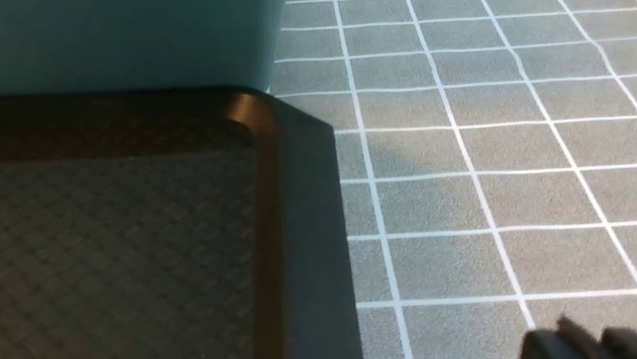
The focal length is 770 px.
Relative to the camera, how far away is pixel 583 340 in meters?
0.104

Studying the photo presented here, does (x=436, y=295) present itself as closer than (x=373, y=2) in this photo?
Yes

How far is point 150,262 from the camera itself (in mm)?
323

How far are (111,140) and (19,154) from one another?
0.151ft

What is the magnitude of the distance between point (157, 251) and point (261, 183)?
0.200 ft

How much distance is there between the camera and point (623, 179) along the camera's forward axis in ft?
1.195

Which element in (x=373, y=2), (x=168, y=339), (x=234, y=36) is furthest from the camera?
(x=373, y=2)

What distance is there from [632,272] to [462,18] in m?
0.230

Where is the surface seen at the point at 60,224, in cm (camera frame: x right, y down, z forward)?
(-11.7, 2.0, 34.5)

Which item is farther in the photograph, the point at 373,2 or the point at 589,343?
the point at 373,2

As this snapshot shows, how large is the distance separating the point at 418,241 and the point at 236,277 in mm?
81

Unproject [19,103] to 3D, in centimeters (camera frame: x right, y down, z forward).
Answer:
(-15.7, -4.0, 40.2)

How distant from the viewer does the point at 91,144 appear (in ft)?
1.285

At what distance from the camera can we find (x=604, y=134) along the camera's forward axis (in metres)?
0.393

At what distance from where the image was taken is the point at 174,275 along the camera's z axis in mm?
317

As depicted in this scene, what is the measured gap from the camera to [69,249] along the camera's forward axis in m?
0.331

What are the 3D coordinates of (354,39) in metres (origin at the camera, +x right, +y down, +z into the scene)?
(0.022, -0.087, 0.477)

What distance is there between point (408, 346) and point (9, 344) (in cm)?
15.2

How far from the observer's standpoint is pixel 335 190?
0.322m

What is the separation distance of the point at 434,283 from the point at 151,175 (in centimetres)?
14.6

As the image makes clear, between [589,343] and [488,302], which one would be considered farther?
[488,302]

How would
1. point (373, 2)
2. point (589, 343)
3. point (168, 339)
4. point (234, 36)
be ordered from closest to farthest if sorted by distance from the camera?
1. point (589, 343)
2. point (168, 339)
3. point (234, 36)
4. point (373, 2)

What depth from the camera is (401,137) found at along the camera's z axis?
395 millimetres
